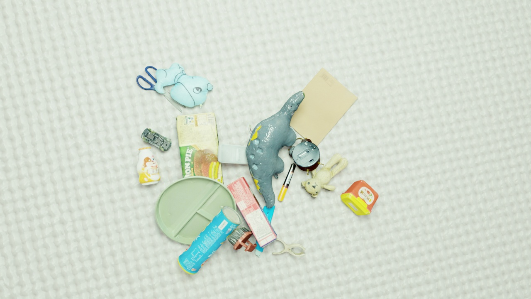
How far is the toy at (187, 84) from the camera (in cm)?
113.3
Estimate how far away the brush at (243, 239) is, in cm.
108.2
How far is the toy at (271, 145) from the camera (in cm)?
110.6
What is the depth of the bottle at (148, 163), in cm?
110.5
